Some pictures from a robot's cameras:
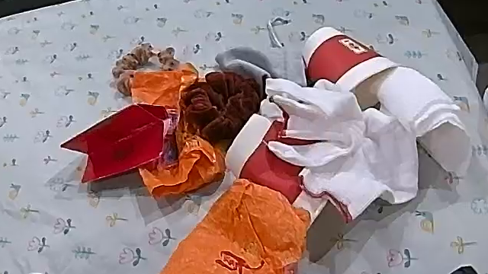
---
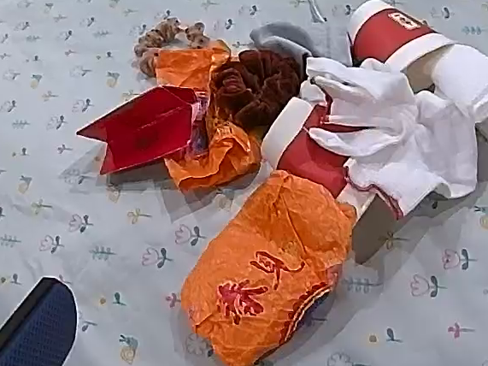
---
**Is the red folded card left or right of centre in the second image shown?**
left

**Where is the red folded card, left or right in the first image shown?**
left

